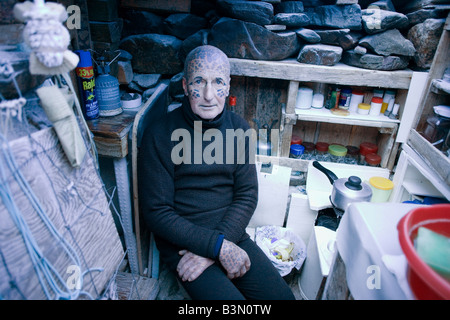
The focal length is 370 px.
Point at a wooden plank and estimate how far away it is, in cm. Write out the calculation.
Pixel: (321, 74)
Opposite edges: (231, 66), (409, 80)
Apparent size = sqrt((409 - 231)^2 + (80 - 66)^2) = 179 px
Actual size: about 81.4 cm
Distance from the camera = focal length * actual size / apparent size = 370 * 81.4 / 179 = 168.3 cm
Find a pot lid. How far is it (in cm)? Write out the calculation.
Pixel: (353, 188)
Opposite edges: (334, 182), (371, 194)
Apparent size = sqrt((371 - 334)^2 + (194 - 182)^2) = 39 px
Actual size: about 15.0 cm
Distance from the camera = focal length * actual size / apparent size = 370 * 15.0 / 39 = 142.3 cm
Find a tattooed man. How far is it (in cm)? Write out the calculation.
Pixel: (204, 192)
Opposite edges: (190, 52), (224, 298)
Apparent size = sqrt((224 - 190)^2 + (298 - 52)^2) = 248 px
Actual size: about 90.8 cm
Distance from the camera = focal length * actual size / apparent size = 370 * 90.8 / 248 = 135.5 cm
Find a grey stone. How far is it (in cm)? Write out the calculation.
Pixel: (252, 41)
Opposite edges: (210, 33), (298, 48)
Apparent size = sqrt((298 - 210)^2 + (48 - 33)^2) = 89 px
Actual size: about 40.5 cm
Distance from the camera = focal length * actual size / apparent size = 370 * 40.5 / 89 = 168.4 cm
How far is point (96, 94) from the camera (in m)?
1.491
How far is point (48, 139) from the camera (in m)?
0.969
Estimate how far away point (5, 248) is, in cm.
85.2
